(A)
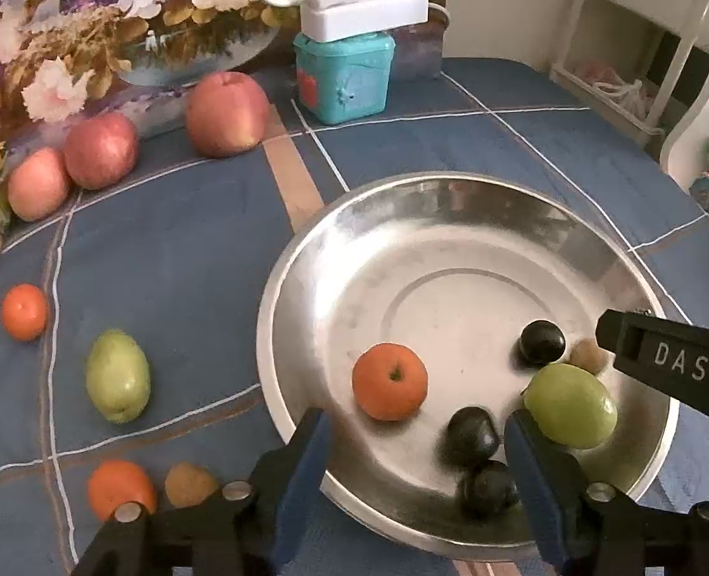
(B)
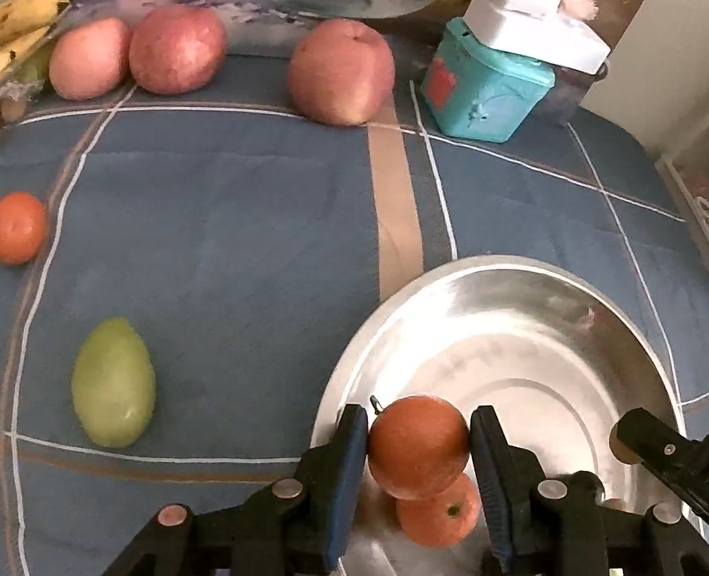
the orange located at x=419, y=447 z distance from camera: 10.0cm
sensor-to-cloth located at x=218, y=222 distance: 19.5cm
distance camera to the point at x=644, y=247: 29.3cm
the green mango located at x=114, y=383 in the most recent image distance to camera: 12.2cm
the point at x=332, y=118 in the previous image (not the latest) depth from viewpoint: 33.7cm
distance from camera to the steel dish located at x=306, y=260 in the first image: 20.9cm
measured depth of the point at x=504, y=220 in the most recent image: 24.7cm
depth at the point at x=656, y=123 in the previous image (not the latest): 37.9cm
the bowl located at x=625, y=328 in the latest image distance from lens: 19.5cm
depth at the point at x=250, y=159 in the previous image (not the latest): 30.3cm
